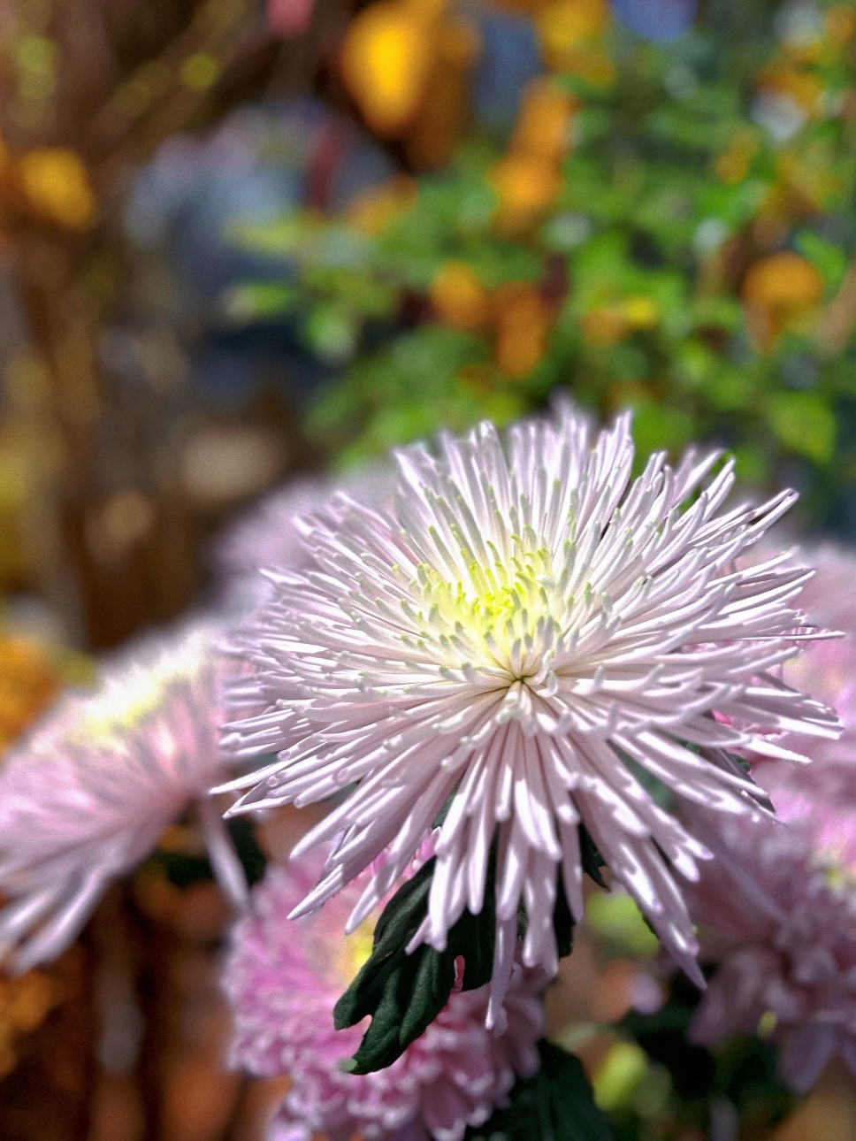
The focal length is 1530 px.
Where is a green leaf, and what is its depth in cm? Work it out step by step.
Pixel: (427, 968)
Edge pixels: (338, 1029), (592, 840)
Size in the image = √((592 - 338)² + (1029 - 840)²) = 317 px
Actual size ≈ 6.5 cm
Depth = focal length · actual size / size in the image = 1530 · 6.5 / 317 = 31.4 cm
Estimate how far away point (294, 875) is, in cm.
40.0
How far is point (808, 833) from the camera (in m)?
0.39
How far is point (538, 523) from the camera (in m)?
0.36
